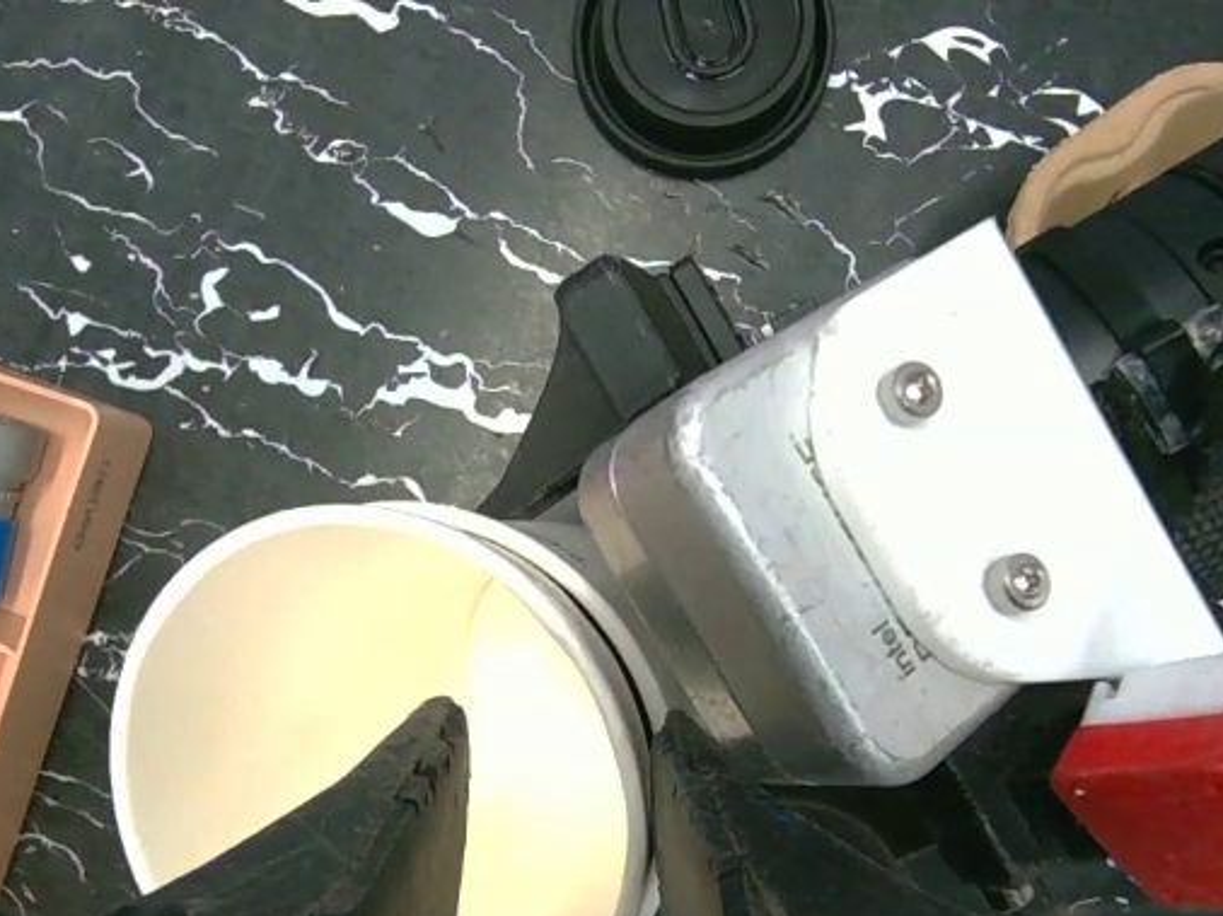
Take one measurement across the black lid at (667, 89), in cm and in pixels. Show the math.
True span ≈ 8.2 cm
Edges: (581, 89), (822, 89)
Span in pixels = 822 − 581 = 241 px
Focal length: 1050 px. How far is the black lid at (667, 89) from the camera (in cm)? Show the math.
Depth = focal length × true span / span in pixels = 1050 × 8.2 / 241 = 35.7 cm
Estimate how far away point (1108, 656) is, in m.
0.095
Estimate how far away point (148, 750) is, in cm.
15.7
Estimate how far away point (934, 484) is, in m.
0.092
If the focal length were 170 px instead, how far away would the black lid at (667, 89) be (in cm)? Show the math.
Depth = focal length × true span / span in pixels = 170 × 8.2 / 241 = 5.8 cm
